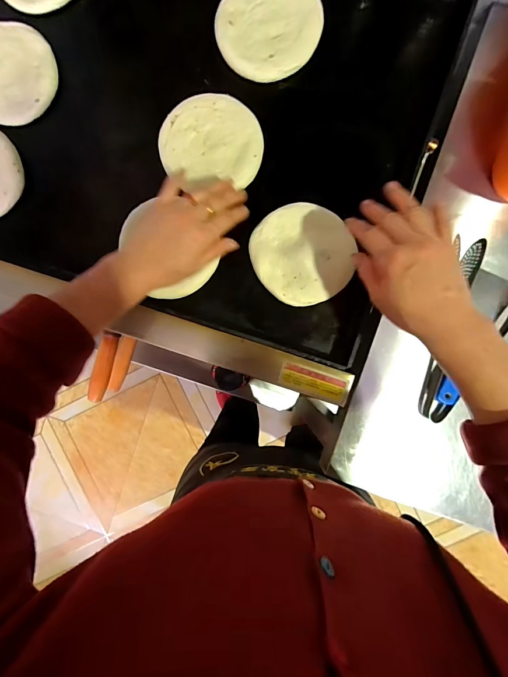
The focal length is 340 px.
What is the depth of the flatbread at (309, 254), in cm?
42.3
